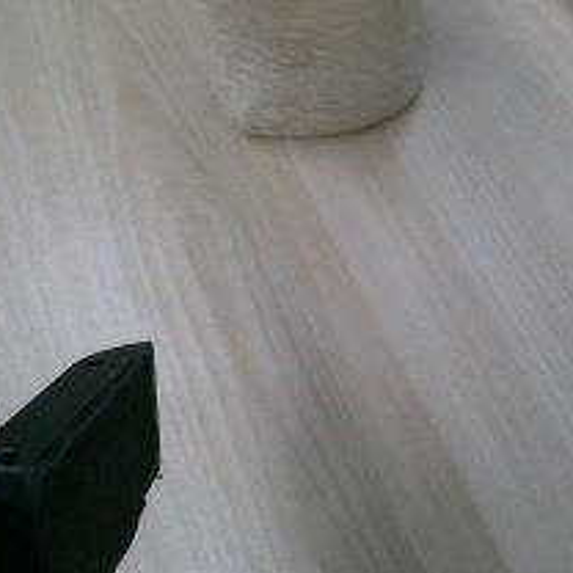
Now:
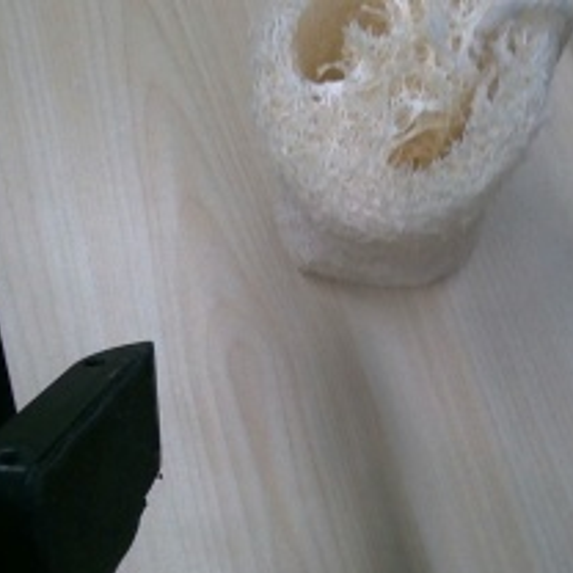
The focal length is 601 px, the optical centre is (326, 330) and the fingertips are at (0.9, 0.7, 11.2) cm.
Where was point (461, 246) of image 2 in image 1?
[404, 77]
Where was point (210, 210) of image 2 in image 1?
[151, 99]
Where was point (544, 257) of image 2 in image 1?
[493, 87]
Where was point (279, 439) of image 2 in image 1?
[245, 302]
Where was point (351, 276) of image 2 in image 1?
[298, 130]
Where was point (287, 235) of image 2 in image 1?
[229, 102]
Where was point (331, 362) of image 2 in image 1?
[291, 220]
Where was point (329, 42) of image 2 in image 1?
out of view
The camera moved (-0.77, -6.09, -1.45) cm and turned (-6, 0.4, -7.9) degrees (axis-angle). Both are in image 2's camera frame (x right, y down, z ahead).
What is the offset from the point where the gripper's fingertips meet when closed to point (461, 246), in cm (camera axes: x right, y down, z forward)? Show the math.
Same point in image 1: (404, 77)
Lens distortion: small
With the camera's turn undone = (404, 77) rotated by (6, -0.4, 7.9) degrees = (444, 14)
Parallax in y = 14 - 246 = -232 px
Pixels from centre = 14 - 330 = -316 px
Depth = (focal length · move down - pixels from centre · move ahead) / parallax = (601 · (-6.09) - (-316) · (-1.45)) / (-232) = (-3660.09 - 458.2) / (-232) = -4118.29 / (-232) = 17.8 cm
Right of the camera = (x - centre x) · depth / focal length = (461 - 326) · 17.8 / 601 = 4.0 cm
Down from the camera = (y - centre y) · depth / focal length = (246 - 330) · 17.8 / 601 = -2.5 cm
Offset = (right, down, depth) - fingertips = (4.0, -2.5, 17.8) - (0.9, 0.7, 11.2) = (3.1, -3.2, 6.6) cm
Would the fingertips close on that exact spot? no
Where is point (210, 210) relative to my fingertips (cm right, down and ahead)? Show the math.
Same point in image 1: (151, 99)
Lens distortion: small
With the camera's turn undone = (151, 99) rotated by (6, -0.4, 7.9) degrees = (177, -1)
Parallax in y = -1 - 210 = -211 px
Pixels from centre = -1 - 330 = -331 px
Depth = (focal length · move down - pixels from centre · move ahead) / parallax = (601 · (-6.09) - (-331) · (-1.45)) / (-211) = (-3660.09 - 479.95) / (-211) = -4140.04 / (-211) = 19.6 cm
Right of the camera = (x - centre x) · depth / focal length = (210 - 326) · 19.6 / 601 = -3.8 cm
Down from the camera = (y - centre y) · depth / focal length = (210 - 330) · 19.6 / 601 = -3.9 cm
Offset = (right, down, depth) - fingertips = (-3.8, -3.9, 19.6) - (0.9, 0.7, 11.2) = (-4.7, -4.6, 8.4) cm
Would the fingertips close on that exact spot? no
